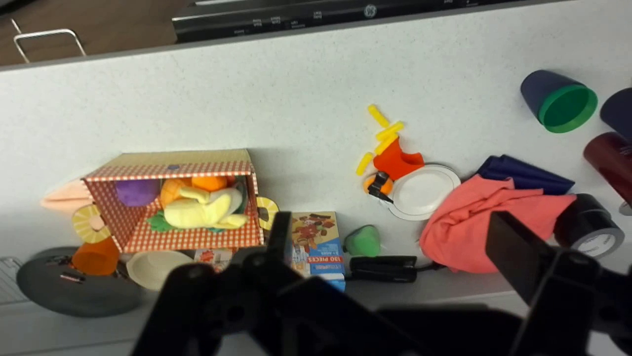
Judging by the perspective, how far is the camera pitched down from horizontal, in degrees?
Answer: 51
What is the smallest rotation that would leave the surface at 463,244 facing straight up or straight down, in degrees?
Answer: 9
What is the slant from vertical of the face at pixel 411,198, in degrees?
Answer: 89
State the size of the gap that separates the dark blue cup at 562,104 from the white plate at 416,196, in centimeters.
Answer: 17.6
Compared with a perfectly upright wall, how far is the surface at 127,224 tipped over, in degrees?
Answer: 22
